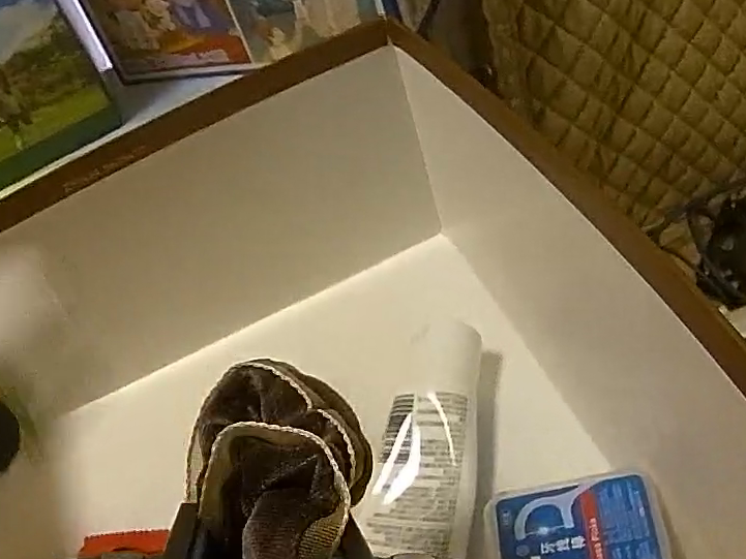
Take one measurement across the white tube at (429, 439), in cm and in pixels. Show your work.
Physical size ≈ 3.3 cm
Opposite edges: (384, 435), (476, 444)
Size in the image = √((476 - 384)² + (444 - 435)²) = 92 px
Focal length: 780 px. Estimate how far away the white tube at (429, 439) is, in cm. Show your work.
Depth = focal length · physical size / size in the image = 780 · 3.3 / 92 = 28.0 cm
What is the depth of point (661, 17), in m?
0.524
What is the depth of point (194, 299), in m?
0.332
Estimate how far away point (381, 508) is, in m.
0.261
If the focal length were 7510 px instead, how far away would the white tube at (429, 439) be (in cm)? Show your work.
Depth = focal length · physical size / size in the image = 7510 · 3.3 / 92 = 269.4 cm
